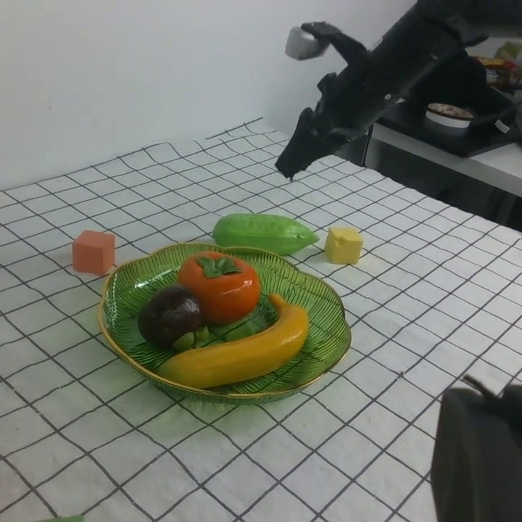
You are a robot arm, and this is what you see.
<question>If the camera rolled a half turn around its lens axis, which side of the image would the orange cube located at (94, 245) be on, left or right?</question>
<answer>Right</answer>
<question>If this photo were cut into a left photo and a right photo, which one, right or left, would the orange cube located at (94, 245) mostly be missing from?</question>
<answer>Right</answer>
